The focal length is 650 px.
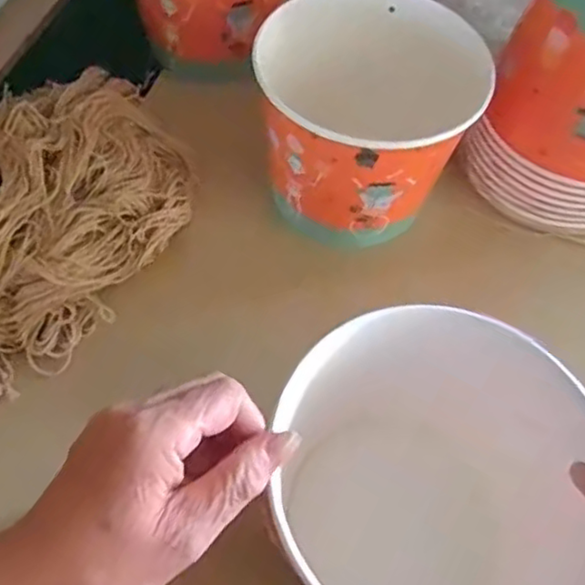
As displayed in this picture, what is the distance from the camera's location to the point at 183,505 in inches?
10.45

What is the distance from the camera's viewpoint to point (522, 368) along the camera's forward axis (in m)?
0.368

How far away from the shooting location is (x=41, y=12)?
2.082 feet

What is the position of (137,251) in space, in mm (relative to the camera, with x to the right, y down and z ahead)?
(-116, -31, 482)

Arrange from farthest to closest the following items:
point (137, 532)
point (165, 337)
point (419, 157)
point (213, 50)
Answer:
point (213, 50), point (165, 337), point (419, 157), point (137, 532)

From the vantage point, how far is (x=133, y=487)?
0.257m

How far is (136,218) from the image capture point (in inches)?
19.22

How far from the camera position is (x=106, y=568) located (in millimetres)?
251

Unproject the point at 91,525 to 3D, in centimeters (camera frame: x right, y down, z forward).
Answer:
(-8.0, 9.2, 25.8)

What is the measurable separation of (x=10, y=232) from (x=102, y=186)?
7.6 centimetres

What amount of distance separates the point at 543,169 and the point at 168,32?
33.8 cm

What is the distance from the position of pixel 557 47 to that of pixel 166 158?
298 millimetres

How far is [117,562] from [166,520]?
0.91 inches

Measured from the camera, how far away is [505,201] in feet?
1.781

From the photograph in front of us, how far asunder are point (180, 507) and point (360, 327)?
130 mm

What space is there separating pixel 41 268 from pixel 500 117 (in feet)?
1.201

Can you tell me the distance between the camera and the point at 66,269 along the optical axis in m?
0.461

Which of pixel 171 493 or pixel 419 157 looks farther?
pixel 419 157

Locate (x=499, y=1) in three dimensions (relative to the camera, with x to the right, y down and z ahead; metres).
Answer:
(0.206, -0.291, 0.650)

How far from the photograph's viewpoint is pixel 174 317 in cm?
48.0

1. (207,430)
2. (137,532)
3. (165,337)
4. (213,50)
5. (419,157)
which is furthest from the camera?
(213,50)

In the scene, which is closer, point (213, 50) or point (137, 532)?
point (137, 532)

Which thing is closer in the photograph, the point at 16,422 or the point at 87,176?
the point at 16,422
